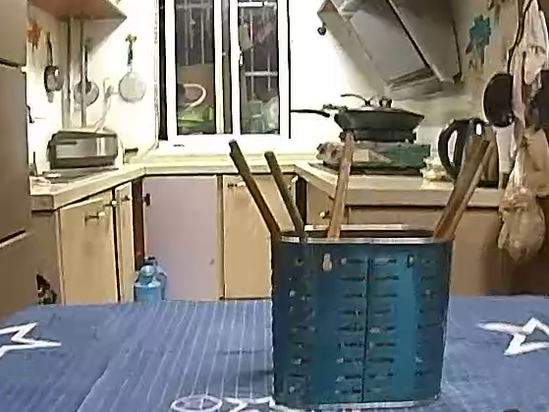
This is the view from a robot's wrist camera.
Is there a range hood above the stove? Yes, there is a range hood above the stove.
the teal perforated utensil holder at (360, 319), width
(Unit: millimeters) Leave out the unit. 144
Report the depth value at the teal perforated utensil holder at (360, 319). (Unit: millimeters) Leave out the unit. 471
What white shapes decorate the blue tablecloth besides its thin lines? Star outlines
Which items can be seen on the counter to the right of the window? A stove with a dark lidded pan on it and a dark kettle are on the counter.
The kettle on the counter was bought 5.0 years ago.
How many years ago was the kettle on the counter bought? The kettle was bought 5.0 years ago.
